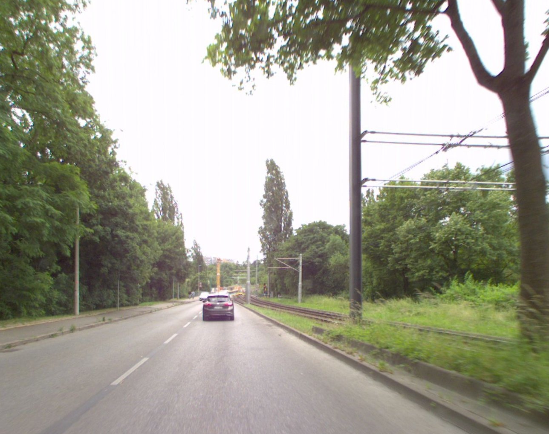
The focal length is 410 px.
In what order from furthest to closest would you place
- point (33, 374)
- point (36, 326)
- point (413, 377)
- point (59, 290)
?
1. point (59, 290)
2. point (36, 326)
3. point (33, 374)
4. point (413, 377)

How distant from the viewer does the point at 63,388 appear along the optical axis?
20.0 ft

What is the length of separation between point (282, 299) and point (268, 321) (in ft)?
180

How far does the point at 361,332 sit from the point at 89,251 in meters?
28.7

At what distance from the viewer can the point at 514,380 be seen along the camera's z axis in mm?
4724

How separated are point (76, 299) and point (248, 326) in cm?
1135

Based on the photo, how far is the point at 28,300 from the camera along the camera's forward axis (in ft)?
69.8

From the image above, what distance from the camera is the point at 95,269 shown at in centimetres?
3078

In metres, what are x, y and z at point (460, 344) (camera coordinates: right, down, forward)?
(2.56, 1.77, 5.89)

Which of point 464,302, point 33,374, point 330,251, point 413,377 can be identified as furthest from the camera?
point 330,251

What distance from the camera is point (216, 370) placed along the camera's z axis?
7.79 meters

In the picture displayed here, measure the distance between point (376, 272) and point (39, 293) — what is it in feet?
110

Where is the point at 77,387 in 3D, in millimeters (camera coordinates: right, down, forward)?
(-3312, 2799, 6259)

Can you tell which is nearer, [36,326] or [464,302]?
[464,302]

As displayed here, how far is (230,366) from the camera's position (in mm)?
8252

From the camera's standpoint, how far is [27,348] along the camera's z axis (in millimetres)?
10964

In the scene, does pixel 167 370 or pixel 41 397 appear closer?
pixel 41 397

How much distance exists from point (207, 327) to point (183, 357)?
9.06 metres

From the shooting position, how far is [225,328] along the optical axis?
17.7 m

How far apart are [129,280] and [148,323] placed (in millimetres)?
15975

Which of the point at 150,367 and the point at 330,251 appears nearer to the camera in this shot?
the point at 150,367

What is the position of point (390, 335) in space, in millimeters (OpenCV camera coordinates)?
(2578, 2658, 9412)

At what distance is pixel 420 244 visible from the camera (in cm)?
3645
